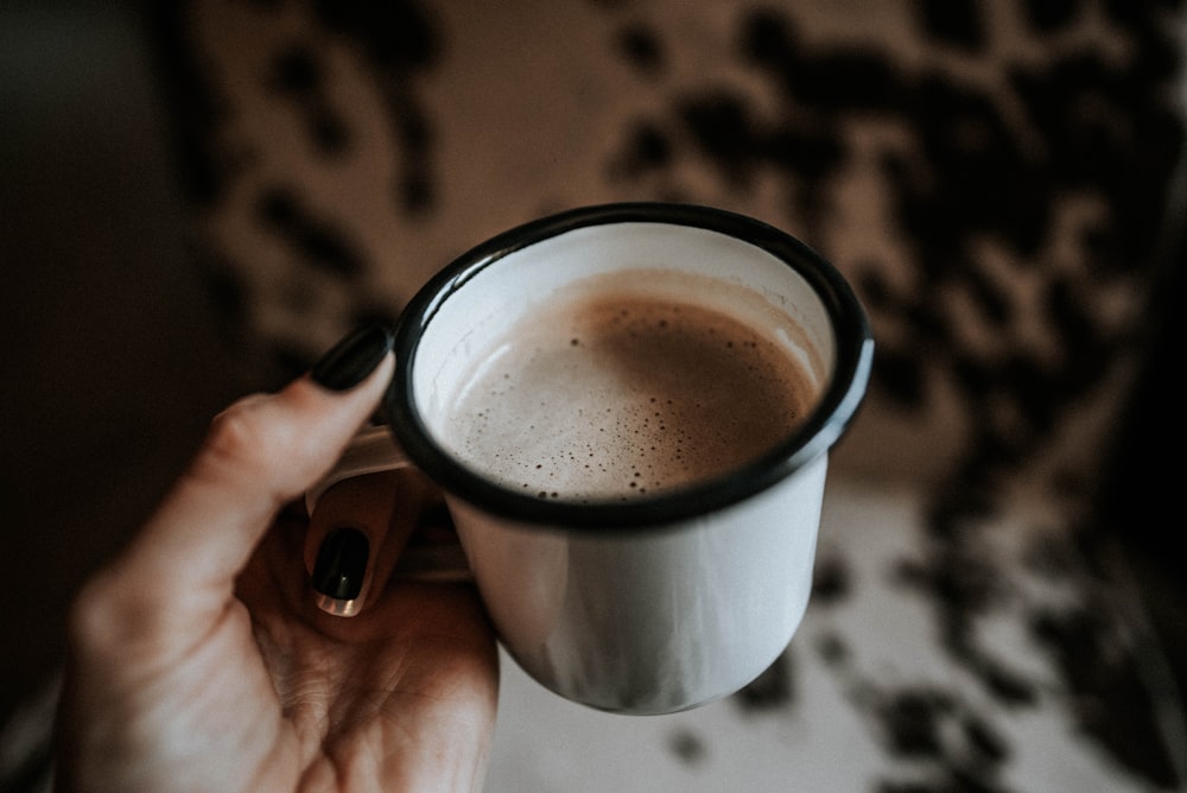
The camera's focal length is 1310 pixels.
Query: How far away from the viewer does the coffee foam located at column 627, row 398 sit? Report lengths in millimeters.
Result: 257 mm.
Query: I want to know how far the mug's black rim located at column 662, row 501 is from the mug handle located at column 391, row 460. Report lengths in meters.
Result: 0.057 m.
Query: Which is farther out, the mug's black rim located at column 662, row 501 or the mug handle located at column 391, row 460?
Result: The mug handle.
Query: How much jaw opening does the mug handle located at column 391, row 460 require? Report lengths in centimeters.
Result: 2.0 cm.
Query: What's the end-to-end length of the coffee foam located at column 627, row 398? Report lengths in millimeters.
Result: 70 mm.
